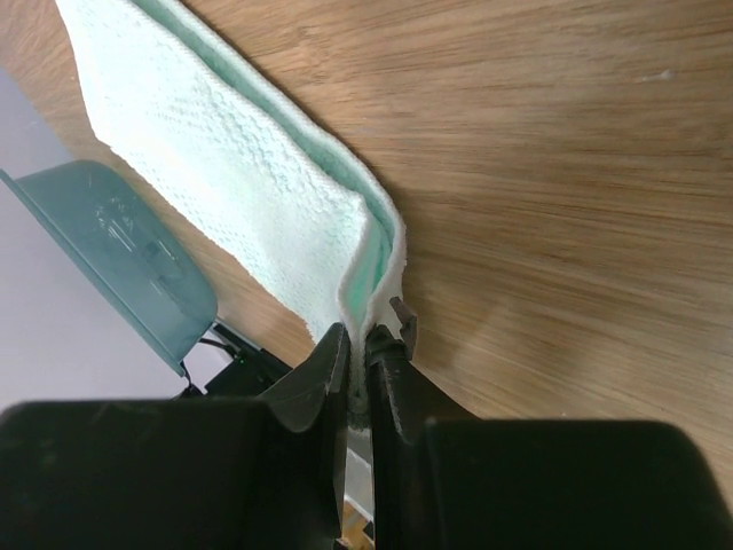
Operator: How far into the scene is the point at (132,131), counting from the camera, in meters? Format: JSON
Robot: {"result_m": 0.23}
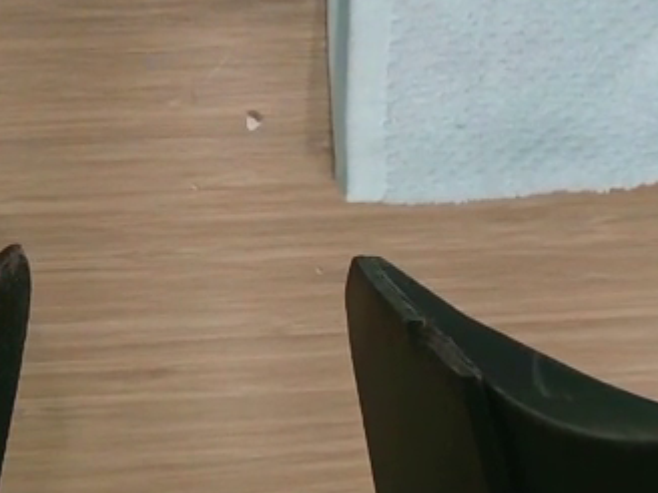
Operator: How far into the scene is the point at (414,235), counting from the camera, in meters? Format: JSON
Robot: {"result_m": 0.27}
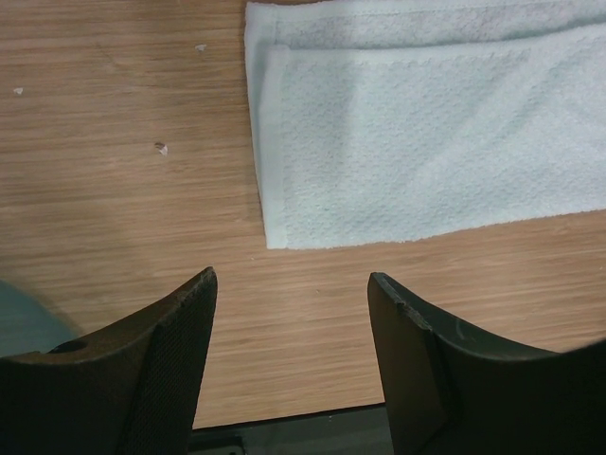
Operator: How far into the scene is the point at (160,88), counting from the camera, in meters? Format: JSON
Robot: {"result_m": 0.17}
